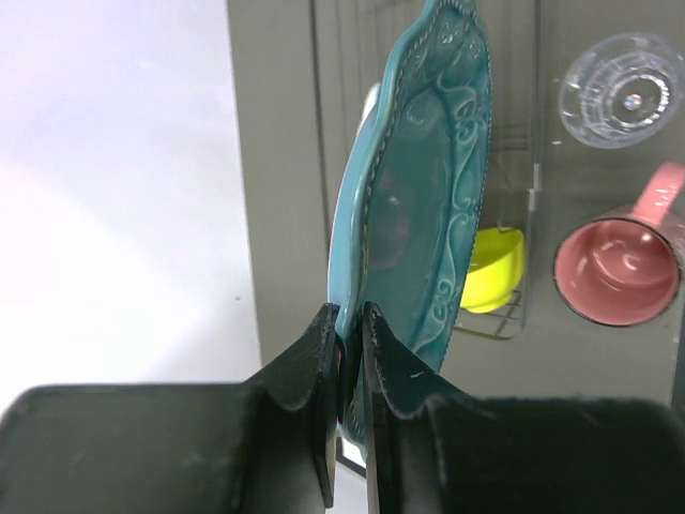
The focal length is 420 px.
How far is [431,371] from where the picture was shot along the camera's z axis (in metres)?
0.09

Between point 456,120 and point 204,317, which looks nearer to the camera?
point 456,120

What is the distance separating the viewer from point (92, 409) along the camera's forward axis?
3.4 cm

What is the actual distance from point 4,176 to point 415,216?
62.7cm

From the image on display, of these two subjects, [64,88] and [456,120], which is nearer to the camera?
[456,120]

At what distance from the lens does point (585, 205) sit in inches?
16.86

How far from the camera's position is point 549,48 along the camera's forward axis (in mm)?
423

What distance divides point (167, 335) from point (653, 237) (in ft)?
2.40

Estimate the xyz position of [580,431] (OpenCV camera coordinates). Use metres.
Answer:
(0.018, 0.013, 0.032)

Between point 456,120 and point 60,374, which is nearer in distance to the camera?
point 456,120

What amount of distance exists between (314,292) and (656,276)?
505 mm

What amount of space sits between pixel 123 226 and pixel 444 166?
2.099 feet

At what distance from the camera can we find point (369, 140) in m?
0.12

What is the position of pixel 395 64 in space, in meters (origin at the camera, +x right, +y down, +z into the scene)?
(0.013, -0.053, 0.114)

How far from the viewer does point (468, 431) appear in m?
0.03

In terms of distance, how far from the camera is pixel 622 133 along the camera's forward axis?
15.32 inches

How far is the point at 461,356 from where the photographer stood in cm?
56.4
